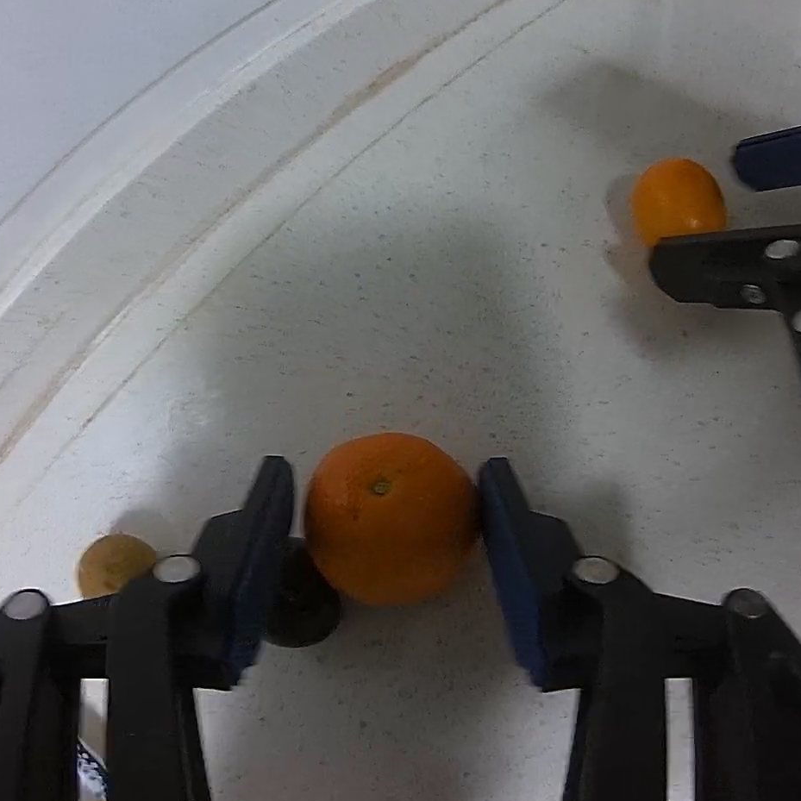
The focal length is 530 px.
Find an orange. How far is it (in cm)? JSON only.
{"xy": [392, 527], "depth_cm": 10.0}
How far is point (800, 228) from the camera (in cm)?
8.5
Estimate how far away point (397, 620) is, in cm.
11.9
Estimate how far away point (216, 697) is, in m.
0.12
